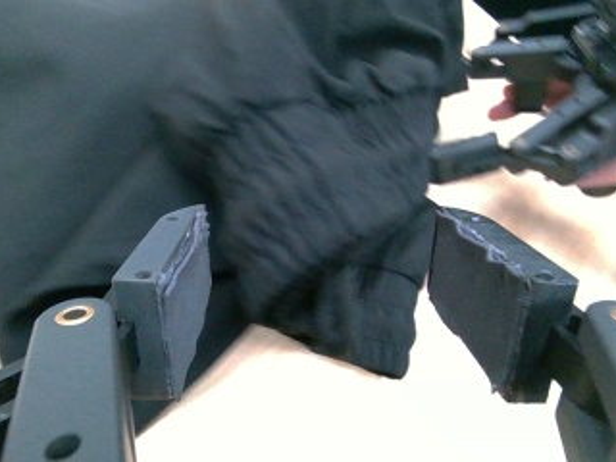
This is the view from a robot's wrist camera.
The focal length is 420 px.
Q1. Using depth, how far is the point at (445, 399) from the point at (613, 24)?
(A) 33 centimeters
(B) 19 centimeters
A1. B

Q2. What is the direct line distance between the point at (412, 293) and the point at (89, 104)?
(A) 19 centimeters
(B) 6 centimeters
(C) 10 centimeters
A2. A

Q3. Which is more close to camera, the point at (518, 310) or the point at (613, 24)?
(A) the point at (613, 24)
(B) the point at (518, 310)
A3. B

Q4. Quick one: the point at (545, 203) or the point at (268, 322), which is farther out from the camera?
(A) the point at (268, 322)
(B) the point at (545, 203)
A4. B

Q5. Could you work out the distance between the point at (545, 203) and the point at (268, 322)?
(A) 25 centimeters
(B) 12 centimeters
A5. A

Q6. What depth would a depth sensor at the camera report for the point at (445, 399)?
(A) 35 centimeters
(B) 8 centimeters
(C) 13 centimeters
(D) 21 centimeters
A6. D

Q7. Where along the depth axis is the point at (89, 104), counting from the camera?
(A) 19 centimeters
(B) 12 centimeters
A7. A

